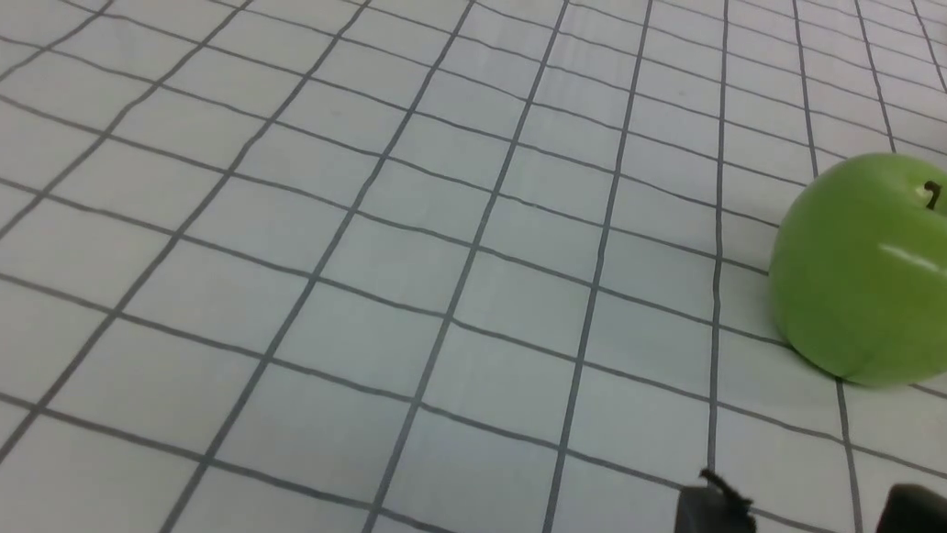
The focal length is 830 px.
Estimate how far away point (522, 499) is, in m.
0.243
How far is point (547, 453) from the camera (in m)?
0.257
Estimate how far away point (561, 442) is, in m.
0.260
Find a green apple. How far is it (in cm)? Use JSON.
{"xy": [895, 262], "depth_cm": 26.6}
